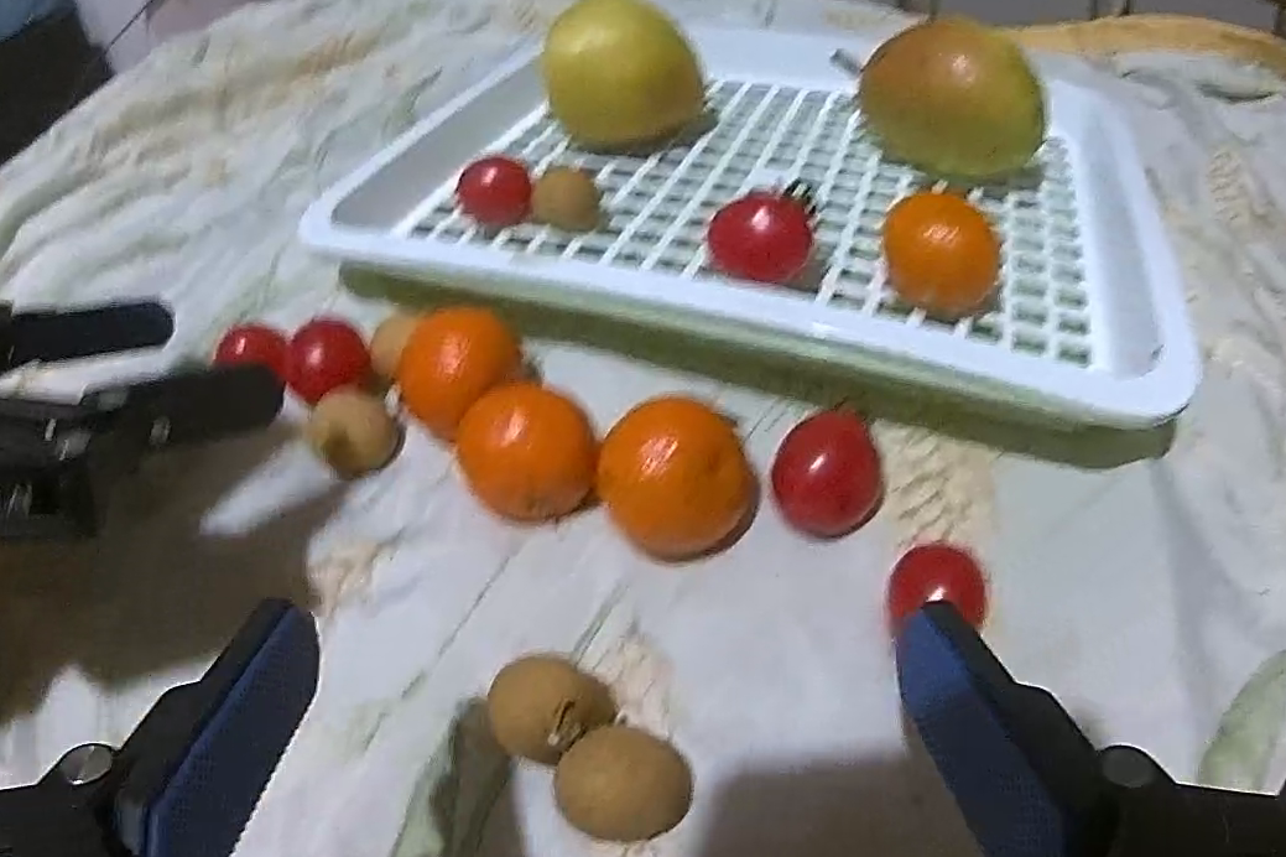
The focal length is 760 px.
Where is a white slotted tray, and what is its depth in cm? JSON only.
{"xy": [1084, 330], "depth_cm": 21.9}
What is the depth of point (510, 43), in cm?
48.2
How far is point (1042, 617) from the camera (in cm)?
15.9
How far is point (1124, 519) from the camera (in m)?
0.17
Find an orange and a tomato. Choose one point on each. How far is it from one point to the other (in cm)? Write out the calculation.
Orange: pixel (678, 486), depth ~ 17.6 cm
Tomato: pixel (823, 468), depth ~ 18.0 cm
Offset across the image ~ 3.6 cm
Depth offset = 18.0 - 17.6 = 0.4 cm
Straight-line distance = sqrt(offset across the image**2 + depth offset**2) = sqrt(3.6**2 + 0.4**2) = 3.6 cm
